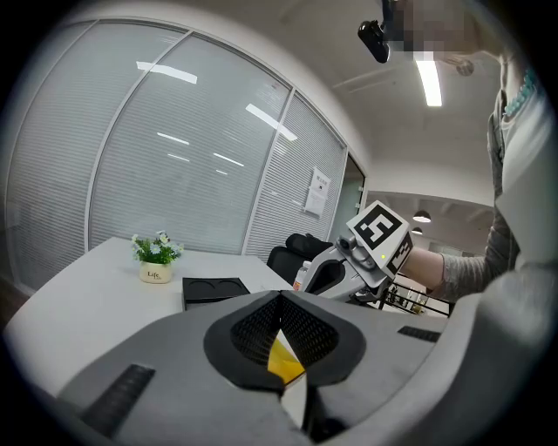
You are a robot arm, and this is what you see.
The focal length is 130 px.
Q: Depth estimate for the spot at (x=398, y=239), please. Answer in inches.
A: About 4.9 in
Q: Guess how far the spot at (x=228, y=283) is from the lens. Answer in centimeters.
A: About 42.2 cm
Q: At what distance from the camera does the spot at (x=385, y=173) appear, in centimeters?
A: About 205.9 cm
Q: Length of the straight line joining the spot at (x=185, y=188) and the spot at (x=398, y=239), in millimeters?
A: About 971 mm
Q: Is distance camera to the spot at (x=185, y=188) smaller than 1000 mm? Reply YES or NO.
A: YES
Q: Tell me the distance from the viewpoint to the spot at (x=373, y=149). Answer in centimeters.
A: About 227.1 cm
